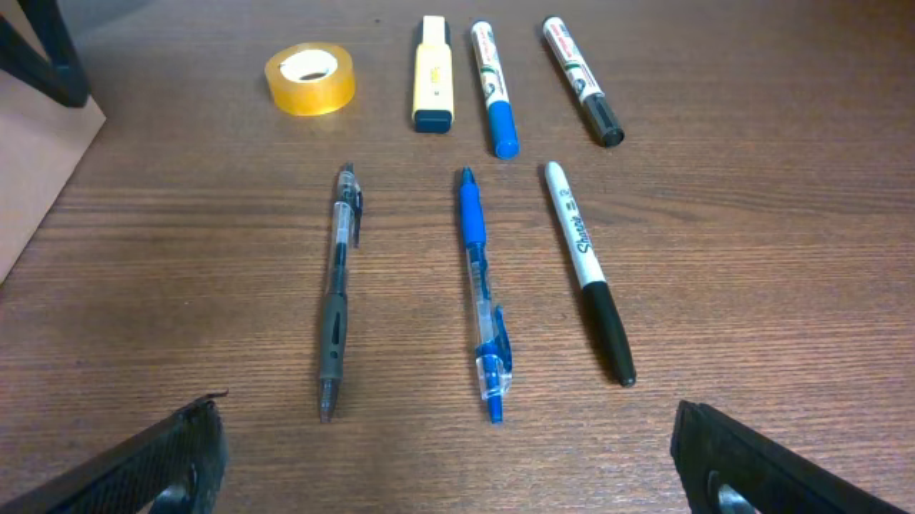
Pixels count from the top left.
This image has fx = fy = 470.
1. Which side should I shove the tape roll from, right or left, so it slides out of the frame across the more distant side edge? Answer in JSON.
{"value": "left"}
2. To look directly at the tape roll, should a person sharing the camera's viewpoint turn right or left? Answer in JSON.
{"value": "left"}
